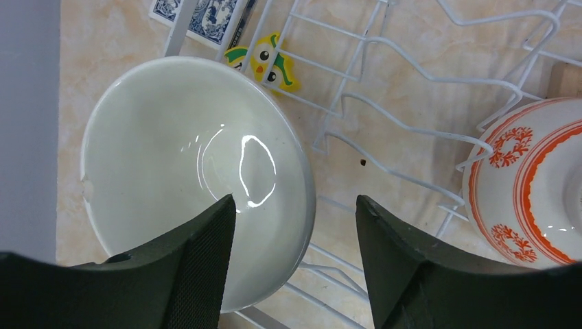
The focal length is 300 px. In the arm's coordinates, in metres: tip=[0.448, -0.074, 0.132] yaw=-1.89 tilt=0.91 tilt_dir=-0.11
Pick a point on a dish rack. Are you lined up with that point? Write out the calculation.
Dish rack: pixel (544, 32)
Going straight down, the gripper lands at: (328, 188)
Gap right in the image ~ 0.156 m
Gap up in the image ~ 0.115 m
Image right, in the arm's axes = (cos(yaw), sin(yaw)) = (cos(-1.89), sin(-1.89)) = (-0.314, -0.949)
Image up, in the arm's axes = (-sin(yaw), cos(yaw)) = (0.949, -0.314)
Move = gap right * image right + gap up * image up = 0.156 * (-0.314, -0.949) + 0.115 * (0.949, -0.314) = (0.060, -0.184) m
New position = tip + move = (0.448, -0.074) + (0.060, -0.184) = (0.508, -0.258) m
Length of the move = sqrt(0.060**2 + (-0.184)**2) = 0.194 m
Lined up (within 0.02 m)? 0.194 >= 0.02, so no
